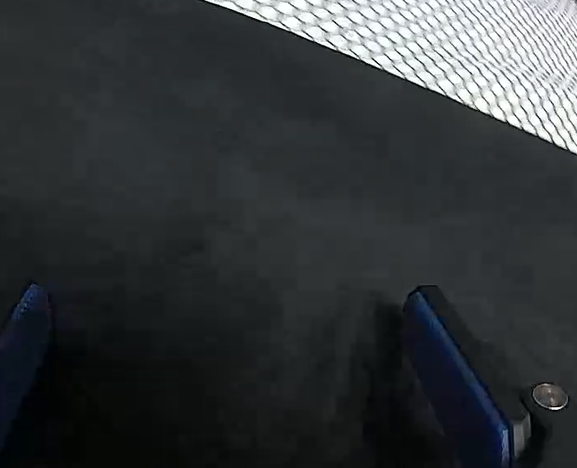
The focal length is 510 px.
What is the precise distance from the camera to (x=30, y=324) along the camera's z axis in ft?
0.298

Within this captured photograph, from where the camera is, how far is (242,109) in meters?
0.145

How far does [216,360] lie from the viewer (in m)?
0.111

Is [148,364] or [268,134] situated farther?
[268,134]

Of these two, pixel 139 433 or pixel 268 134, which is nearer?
pixel 139 433

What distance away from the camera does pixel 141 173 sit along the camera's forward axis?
12.5cm

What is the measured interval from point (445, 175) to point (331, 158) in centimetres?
4.1

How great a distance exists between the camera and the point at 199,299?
11.6cm

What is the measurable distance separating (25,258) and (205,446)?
0.058 meters

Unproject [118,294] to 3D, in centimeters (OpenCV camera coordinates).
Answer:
(-3.8, 1.4, 11.0)

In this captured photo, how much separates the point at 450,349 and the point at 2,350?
0.276ft

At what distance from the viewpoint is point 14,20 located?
133 mm

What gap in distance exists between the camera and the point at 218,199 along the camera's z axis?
13.0cm

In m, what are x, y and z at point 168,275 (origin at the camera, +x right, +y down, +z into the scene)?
(-0.028, 0.010, 0.116)

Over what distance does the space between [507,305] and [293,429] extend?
7.7 centimetres

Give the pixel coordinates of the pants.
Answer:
(122, 104)

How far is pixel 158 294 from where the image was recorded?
0.372 feet
